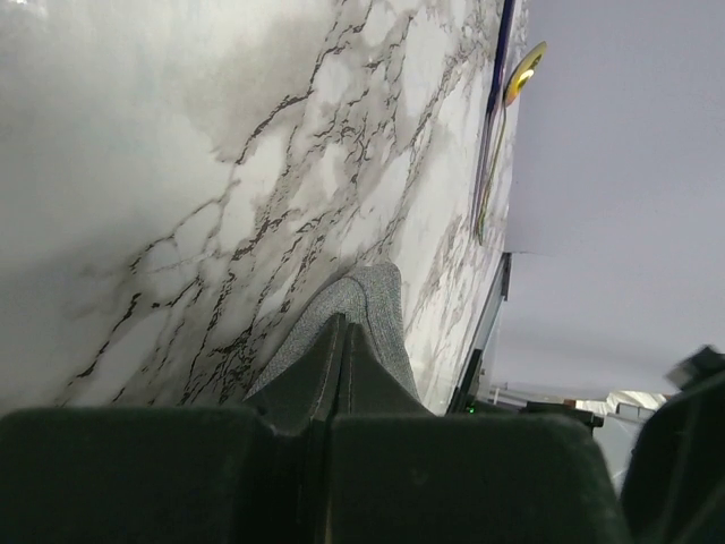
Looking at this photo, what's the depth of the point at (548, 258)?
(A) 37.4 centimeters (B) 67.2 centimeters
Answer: (B) 67.2 centimeters
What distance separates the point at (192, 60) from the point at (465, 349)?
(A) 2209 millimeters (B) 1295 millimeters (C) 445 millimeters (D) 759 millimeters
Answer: (C) 445 millimeters
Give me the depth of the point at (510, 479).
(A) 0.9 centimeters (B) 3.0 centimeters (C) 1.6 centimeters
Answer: (B) 3.0 centimeters
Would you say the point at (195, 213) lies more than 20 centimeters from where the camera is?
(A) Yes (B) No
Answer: (B) No
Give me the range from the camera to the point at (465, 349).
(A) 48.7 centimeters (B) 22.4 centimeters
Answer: (A) 48.7 centimeters
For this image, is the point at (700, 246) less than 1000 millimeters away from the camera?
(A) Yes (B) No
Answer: (A) Yes
